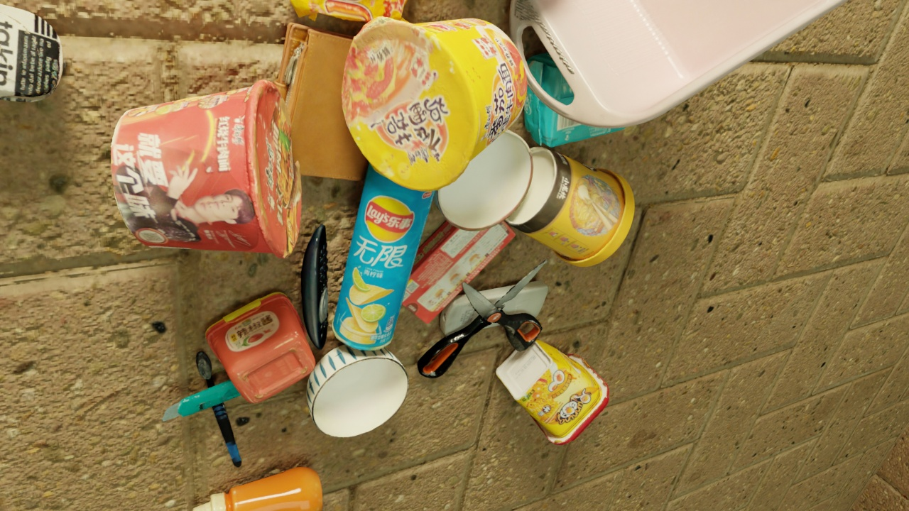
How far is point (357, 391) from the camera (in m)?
0.720
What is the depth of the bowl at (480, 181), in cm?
68.4
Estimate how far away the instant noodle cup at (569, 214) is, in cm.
74.1
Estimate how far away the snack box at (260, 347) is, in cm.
66.1
